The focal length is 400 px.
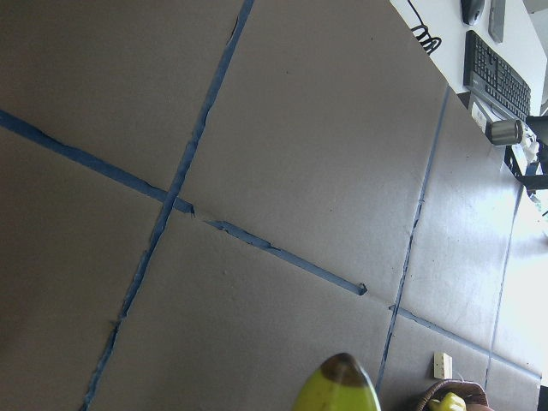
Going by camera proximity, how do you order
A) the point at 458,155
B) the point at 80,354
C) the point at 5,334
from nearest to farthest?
the point at 5,334 < the point at 80,354 < the point at 458,155

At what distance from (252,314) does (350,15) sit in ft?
1.281

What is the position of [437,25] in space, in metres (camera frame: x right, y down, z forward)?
(0.357, -0.398, 0.867)

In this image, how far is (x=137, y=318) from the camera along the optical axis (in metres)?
0.328

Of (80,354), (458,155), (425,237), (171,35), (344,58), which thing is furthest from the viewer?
(458,155)

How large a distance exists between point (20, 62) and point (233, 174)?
19.2 centimetres

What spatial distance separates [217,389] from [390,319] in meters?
0.300

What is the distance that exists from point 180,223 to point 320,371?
0.241 m

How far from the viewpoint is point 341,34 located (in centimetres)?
50.1

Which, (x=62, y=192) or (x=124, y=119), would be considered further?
(x=124, y=119)

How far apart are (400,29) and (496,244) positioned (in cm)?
52.1

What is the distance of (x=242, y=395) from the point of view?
401mm

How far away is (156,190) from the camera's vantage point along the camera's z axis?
338 mm

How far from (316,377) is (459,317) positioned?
69.6 cm

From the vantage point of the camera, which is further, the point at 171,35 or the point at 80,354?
the point at 171,35

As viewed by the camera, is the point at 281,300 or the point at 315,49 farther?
the point at 315,49

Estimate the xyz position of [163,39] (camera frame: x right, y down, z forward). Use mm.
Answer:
(-95, -144, 342)

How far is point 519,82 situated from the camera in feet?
3.894

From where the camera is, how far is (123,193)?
1.049 feet

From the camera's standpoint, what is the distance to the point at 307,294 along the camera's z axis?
1.523 ft

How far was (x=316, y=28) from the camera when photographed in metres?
0.469

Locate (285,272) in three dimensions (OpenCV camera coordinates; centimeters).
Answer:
(1.2, 7.2, 44.0)

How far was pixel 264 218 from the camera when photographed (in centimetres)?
41.9
